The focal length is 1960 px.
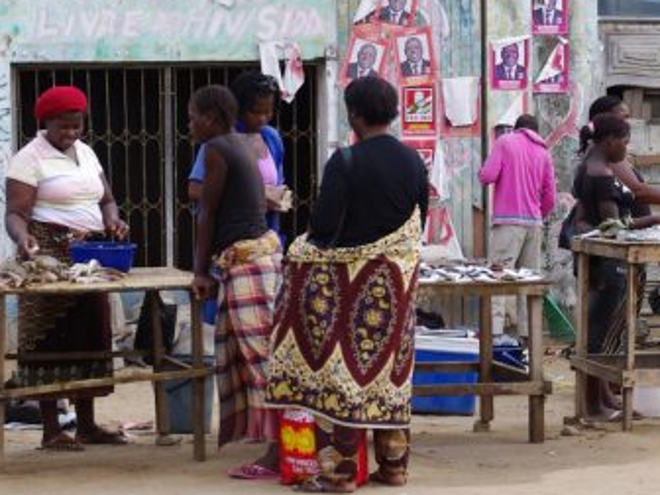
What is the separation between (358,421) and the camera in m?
7.98

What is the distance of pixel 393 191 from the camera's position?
797 centimetres

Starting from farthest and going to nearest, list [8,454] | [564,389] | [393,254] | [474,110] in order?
[474,110], [564,389], [8,454], [393,254]

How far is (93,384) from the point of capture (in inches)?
349

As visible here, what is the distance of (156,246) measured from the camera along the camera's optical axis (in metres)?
14.5

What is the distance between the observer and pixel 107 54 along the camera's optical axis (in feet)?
46.6

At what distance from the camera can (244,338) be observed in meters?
8.64

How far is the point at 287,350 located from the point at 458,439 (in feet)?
6.24

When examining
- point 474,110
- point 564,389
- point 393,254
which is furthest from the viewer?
point 474,110

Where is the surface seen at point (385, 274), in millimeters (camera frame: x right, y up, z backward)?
(229, -108, -8009)

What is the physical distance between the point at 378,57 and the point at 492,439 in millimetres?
5381

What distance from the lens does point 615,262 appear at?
33.6ft

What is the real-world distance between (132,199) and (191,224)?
1.56 feet

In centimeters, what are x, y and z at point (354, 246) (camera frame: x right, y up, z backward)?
(10, 0, -800)

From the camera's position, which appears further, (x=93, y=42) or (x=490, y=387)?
(x=93, y=42)

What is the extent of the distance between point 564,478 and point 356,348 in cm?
113

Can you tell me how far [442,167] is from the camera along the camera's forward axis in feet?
48.5

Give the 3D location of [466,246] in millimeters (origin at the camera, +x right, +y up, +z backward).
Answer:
(1034, 7, -14816)

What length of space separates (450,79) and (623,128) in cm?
459

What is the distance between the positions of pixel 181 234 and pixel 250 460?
5645 millimetres

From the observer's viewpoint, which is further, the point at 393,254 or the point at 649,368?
the point at 649,368

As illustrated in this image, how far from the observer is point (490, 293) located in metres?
9.22

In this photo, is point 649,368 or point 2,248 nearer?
point 649,368
